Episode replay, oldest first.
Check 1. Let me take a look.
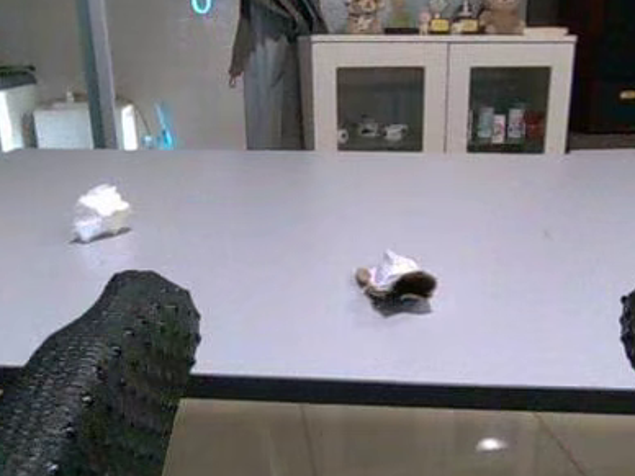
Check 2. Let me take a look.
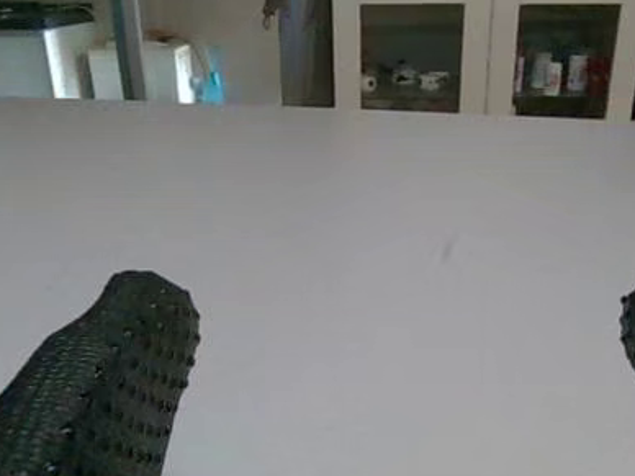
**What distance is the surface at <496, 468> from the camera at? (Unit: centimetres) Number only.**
22.2

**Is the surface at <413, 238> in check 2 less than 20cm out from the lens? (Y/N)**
N

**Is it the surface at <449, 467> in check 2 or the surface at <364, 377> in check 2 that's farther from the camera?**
surface at <364, 377> in check 2

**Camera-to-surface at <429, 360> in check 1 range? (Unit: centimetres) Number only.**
36.5

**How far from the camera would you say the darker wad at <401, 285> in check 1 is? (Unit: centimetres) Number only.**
43.7

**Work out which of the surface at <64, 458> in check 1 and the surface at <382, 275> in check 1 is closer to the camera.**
surface at <64, 458> in check 1

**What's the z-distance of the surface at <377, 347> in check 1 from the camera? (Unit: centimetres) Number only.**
38.1

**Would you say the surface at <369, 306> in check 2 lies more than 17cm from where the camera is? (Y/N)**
Y

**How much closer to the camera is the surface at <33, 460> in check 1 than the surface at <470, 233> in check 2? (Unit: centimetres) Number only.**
36.7

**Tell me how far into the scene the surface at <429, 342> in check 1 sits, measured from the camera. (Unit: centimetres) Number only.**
38.5

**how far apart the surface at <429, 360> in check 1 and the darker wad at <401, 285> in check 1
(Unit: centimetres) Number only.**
8.2

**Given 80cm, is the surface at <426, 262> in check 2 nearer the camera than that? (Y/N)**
Y

